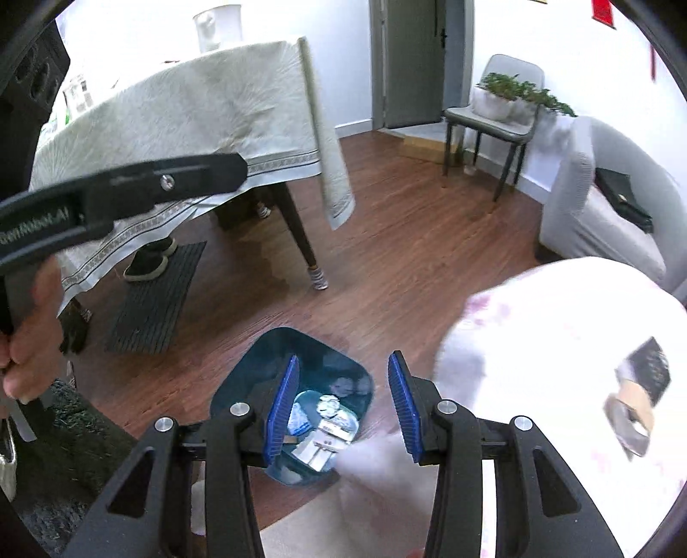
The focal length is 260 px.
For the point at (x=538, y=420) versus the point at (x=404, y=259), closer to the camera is the point at (x=538, y=420).
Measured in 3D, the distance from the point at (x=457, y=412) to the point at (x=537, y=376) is 4 inches.
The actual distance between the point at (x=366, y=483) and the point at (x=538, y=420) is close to 5 inches.
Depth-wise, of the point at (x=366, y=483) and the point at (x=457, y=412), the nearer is the point at (x=457, y=412).
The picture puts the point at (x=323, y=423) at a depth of 22 inches.
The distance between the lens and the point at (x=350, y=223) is 43 inches.
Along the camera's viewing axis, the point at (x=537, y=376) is 5 inches out.
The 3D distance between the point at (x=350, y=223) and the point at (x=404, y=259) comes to 12 inches.
